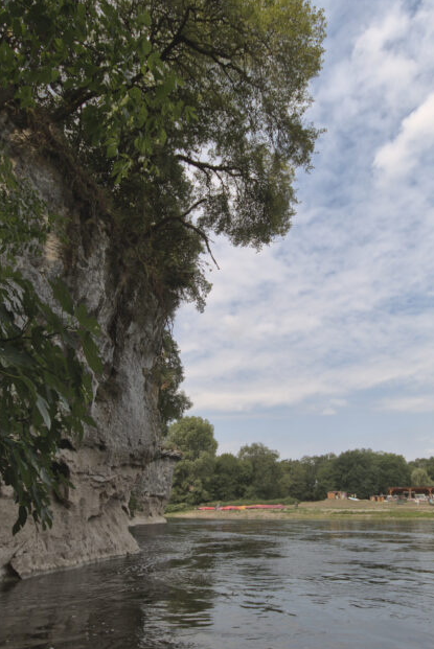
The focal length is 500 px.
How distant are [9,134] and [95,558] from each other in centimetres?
1341

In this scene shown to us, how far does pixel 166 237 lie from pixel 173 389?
12.8 meters

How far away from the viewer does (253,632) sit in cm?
782

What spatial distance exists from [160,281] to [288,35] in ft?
34.3

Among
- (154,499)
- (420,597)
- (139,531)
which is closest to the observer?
(420,597)

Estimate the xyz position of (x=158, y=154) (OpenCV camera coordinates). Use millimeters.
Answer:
(-2103, -6081, 17913)

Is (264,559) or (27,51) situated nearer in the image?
(27,51)

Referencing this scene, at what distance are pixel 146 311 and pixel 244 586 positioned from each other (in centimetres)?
1171

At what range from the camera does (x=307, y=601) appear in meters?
10.5

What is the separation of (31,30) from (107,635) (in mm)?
7883

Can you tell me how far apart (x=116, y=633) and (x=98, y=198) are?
13.1 metres

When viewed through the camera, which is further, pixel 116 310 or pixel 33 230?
pixel 116 310

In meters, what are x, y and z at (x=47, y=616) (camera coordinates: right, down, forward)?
(-2.97, 5.10, 8.58)

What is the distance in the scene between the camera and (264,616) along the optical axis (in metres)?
8.98

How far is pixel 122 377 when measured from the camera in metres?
19.4

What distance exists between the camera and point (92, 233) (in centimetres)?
1650

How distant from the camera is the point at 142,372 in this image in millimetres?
21313

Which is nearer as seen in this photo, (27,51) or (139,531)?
(27,51)

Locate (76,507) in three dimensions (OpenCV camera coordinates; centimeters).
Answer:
(-469, 612, 1648)

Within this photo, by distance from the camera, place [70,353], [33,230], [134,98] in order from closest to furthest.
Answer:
[70,353], [134,98], [33,230]

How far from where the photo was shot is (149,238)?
20556mm

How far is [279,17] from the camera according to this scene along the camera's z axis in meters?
16.3

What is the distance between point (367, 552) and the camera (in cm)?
2125
